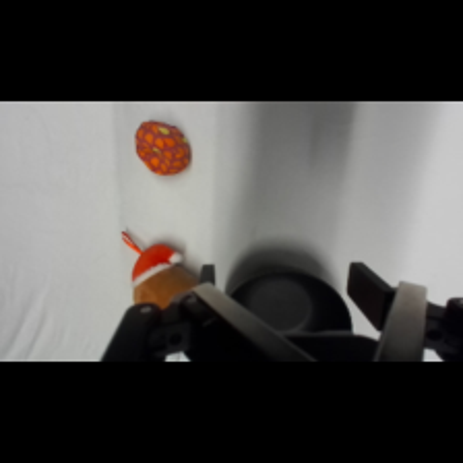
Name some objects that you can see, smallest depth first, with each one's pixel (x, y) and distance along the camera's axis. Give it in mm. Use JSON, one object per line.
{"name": "orange patterned ball", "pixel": [162, 147], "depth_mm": 293}
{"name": "plush toy with red hat", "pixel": [158, 275], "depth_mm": 334}
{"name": "black bowl", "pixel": [290, 300], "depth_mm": 385}

